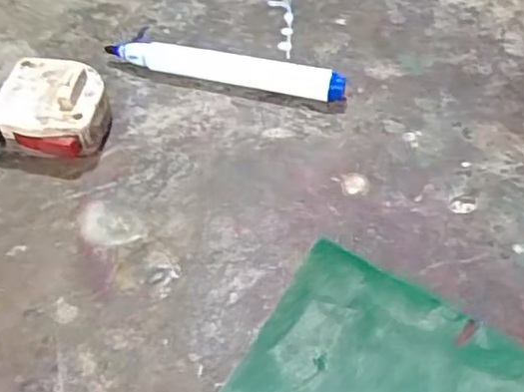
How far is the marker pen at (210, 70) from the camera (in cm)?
35.0
